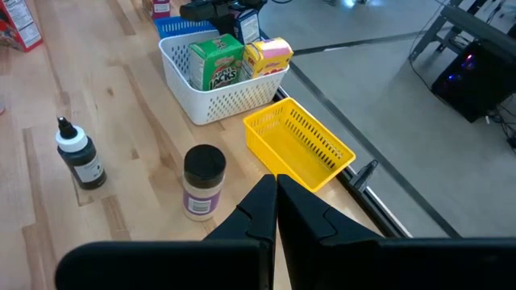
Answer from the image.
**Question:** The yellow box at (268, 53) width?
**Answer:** approximately 5.3 centimetres

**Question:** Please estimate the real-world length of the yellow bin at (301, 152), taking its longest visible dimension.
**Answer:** approximately 16.1 centimetres

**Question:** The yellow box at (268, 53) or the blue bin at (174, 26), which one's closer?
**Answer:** the yellow box

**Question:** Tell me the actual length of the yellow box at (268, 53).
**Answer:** approximately 8.3 centimetres

